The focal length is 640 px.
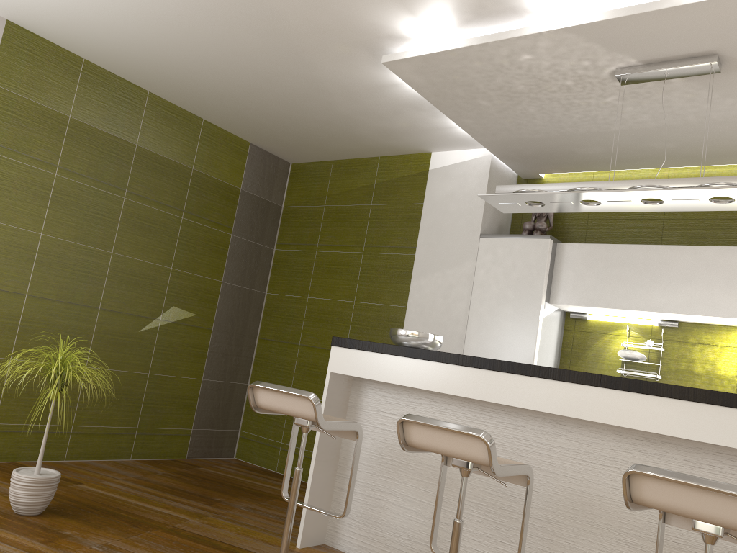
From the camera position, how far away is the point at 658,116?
3.63 meters

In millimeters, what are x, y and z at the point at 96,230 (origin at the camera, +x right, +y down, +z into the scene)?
(-1942, -331, 4549)

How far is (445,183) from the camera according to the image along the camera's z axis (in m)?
4.96

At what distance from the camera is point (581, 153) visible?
436 centimetres

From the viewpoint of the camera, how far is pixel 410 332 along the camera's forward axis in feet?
11.4

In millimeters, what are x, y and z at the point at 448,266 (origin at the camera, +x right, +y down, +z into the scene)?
(601, -78, 4782)

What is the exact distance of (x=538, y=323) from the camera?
14.0 feet

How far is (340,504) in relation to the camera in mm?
3534

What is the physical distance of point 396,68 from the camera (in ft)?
11.8

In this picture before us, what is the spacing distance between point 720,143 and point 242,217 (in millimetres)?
3688

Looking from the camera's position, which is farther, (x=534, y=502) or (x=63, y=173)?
(x=63, y=173)

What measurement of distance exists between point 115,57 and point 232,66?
852 mm

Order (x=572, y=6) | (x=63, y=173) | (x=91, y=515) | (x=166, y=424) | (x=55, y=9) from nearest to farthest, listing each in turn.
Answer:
(x=572, y=6), (x=91, y=515), (x=55, y=9), (x=63, y=173), (x=166, y=424)

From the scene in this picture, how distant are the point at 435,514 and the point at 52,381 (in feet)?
6.22

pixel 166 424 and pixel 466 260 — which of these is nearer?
pixel 466 260

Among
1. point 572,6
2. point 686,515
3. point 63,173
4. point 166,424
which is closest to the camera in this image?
point 686,515

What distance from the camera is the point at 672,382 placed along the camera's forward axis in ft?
13.6

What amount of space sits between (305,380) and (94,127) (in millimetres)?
2541

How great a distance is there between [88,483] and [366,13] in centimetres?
323

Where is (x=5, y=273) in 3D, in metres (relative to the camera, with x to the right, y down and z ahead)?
(-2.32, -0.02, 4.08)

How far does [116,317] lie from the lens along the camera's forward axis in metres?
4.71

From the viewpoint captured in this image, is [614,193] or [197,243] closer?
[614,193]

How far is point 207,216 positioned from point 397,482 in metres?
2.93
